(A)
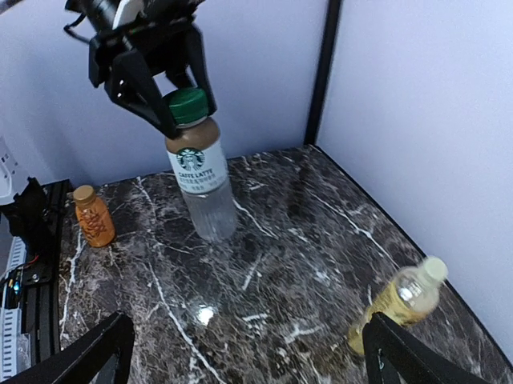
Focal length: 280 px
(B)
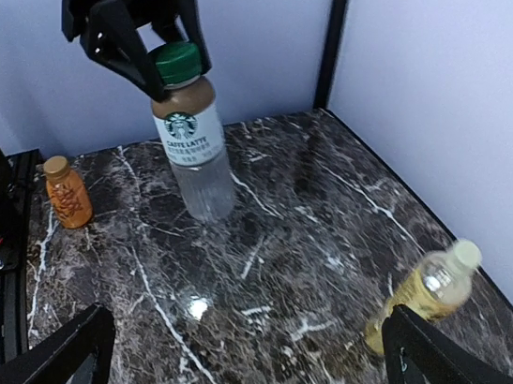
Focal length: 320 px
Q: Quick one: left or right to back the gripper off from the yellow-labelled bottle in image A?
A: left
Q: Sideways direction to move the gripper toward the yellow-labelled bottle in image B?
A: right
